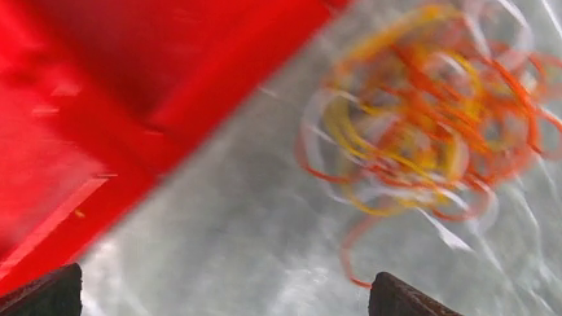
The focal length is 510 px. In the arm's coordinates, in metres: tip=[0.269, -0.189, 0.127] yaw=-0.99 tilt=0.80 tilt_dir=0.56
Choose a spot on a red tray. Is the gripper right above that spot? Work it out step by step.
Red tray: at (34, 58)
Spot straight below the gripper: (231, 235)
Error right in the picture: about -0.067 m
Error up in the picture: about 0.071 m
Picture right, in the arm's axes = (cos(yaw), sin(yaw)) = (cos(-0.99), sin(-0.99)) = (0.549, -0.836)
Picture up, in the arm's axes = (-sin(yaw), cos(yaw)) = (0.836, 0.549)
Move = error right * picture right + error up * picture up = -0.067 * (0.549, -0.836) + 0.071 * (0.836, 0.549) = (0.023, 0.095) m
New position = tip + move = (0.269, -0.189) + (0.023, 0.095) = (0.292, -0.094) m
Length of the move = sqrt(0.023^2 + 0.095^2) = 0.098 m
Lined up (within 0.02 m)? 0.098 >= 0.02, so no
